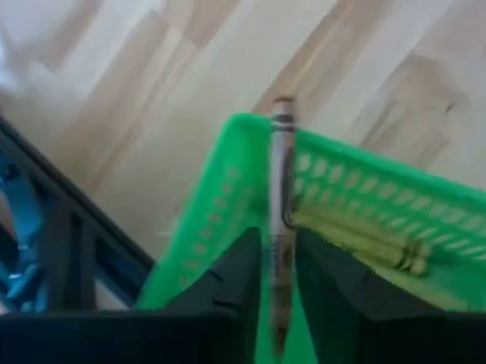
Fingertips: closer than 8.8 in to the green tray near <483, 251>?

Yes

